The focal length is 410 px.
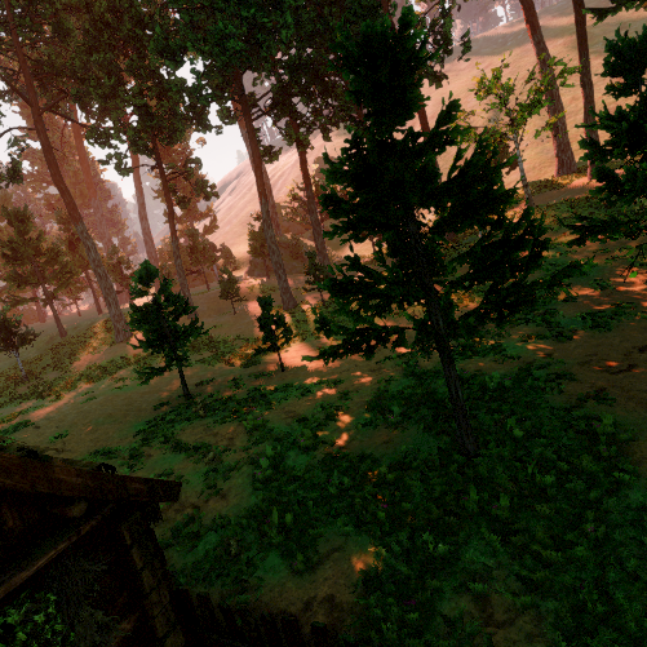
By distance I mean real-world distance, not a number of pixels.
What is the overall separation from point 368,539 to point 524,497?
9.67 ft

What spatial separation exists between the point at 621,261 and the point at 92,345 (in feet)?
109

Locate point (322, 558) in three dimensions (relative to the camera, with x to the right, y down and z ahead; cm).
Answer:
(-5, 449, 818)

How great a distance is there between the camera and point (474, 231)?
29.1 m

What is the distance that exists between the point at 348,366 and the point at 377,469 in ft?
25.4

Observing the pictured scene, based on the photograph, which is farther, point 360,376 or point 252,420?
point 360,376

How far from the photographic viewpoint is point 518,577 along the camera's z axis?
21.8ft

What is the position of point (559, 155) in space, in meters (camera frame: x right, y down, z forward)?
(17.92, -12.84, 32.07)

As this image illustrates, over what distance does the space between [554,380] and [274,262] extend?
20252mm

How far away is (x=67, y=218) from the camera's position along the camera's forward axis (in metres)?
40.2

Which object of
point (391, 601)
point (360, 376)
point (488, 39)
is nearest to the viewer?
point (391, 601)

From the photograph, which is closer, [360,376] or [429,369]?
[429,369]

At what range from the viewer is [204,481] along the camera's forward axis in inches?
448

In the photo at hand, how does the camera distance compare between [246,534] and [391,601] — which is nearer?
[391,601]

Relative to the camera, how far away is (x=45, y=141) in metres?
27.2

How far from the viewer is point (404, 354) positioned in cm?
1626

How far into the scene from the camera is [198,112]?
25.9 m

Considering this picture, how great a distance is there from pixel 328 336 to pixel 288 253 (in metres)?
32.6

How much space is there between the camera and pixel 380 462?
10.1 m

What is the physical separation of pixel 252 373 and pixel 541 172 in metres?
30.7

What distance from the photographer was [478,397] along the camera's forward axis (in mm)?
11310

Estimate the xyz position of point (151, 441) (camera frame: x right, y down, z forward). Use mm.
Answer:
(-6233, 4232, 14790)

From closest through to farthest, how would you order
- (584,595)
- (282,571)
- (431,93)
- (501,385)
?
(584,595), (282,571), (501,385), (431,93)
